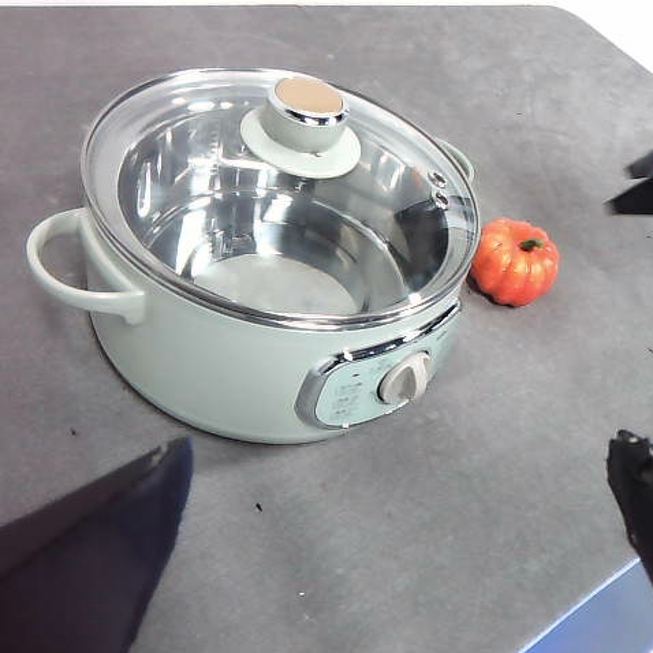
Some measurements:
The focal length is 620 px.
the knob at (403, 383) from gripper fingertips = 10 inches
the lid at (273, 197) horizontal side vs hand = Left
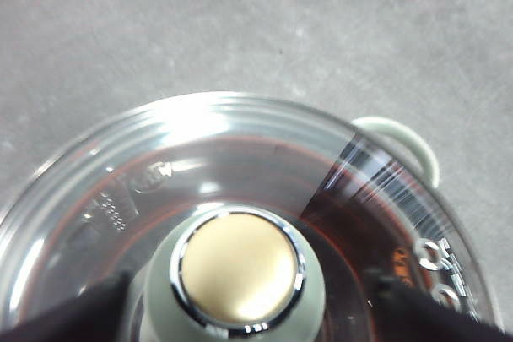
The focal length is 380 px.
the lid at (230, 185) from gripper fingertips = 5 inches
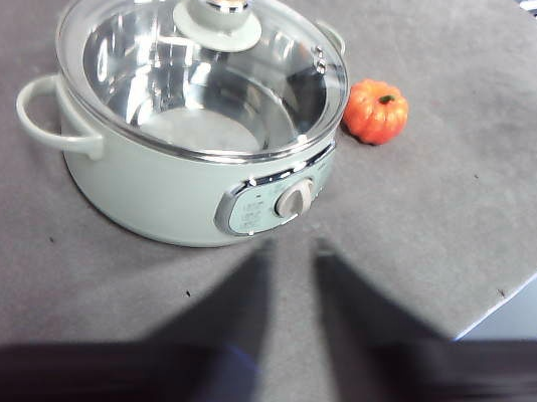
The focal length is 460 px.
the lid at (193, 62) from gripper fingertips = 15 inches
